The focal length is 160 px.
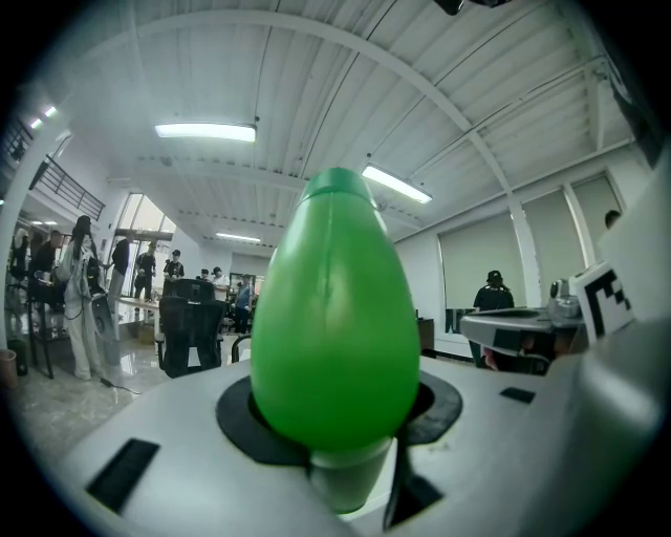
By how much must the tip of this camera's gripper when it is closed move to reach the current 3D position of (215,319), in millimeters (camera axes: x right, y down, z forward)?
(-971, 344, 928)

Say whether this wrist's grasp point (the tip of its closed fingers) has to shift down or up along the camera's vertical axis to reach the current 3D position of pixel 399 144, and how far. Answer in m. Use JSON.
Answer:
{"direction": "up", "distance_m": 1.570}

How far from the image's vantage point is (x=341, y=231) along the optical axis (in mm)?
64

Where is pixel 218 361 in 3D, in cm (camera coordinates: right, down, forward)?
(-102.3, 79.6, 105.9)

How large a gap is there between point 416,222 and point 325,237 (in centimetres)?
375.5

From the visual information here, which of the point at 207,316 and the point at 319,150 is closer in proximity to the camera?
the point at 207,316

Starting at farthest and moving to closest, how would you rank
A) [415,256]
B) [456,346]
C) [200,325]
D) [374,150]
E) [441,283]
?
[415,256] > [441,283] > [456,346] > [374,150] > [200,325]

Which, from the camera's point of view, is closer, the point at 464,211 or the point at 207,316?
the point at 207,316

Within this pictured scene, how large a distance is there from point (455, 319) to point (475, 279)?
34.19 inches

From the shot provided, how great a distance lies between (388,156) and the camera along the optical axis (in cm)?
175.8

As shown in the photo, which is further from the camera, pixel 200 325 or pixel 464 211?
pixel 464 211

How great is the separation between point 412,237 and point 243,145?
12.794ft

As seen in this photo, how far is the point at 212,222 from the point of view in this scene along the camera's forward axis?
3.41m

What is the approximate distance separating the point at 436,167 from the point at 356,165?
3.717 ft

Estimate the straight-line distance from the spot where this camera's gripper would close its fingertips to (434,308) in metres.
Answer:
3.67

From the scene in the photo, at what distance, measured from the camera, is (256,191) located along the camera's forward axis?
2.50 metres

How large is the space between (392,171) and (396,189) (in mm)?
342

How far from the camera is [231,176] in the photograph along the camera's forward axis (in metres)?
1.85

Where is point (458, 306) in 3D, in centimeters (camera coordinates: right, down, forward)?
(236.4, 73.6, 260.4)

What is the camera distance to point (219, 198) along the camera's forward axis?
2.58m

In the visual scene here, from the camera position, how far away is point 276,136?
1499mm

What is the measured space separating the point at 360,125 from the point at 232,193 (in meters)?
2.49

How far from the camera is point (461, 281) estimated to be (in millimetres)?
2614

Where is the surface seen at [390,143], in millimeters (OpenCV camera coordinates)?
(638, -1517, 1553)

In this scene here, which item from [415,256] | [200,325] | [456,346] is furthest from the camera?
[415,256]

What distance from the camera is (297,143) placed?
1.61m

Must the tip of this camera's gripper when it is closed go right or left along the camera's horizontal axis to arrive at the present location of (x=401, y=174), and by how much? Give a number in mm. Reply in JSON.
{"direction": "right", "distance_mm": 933}
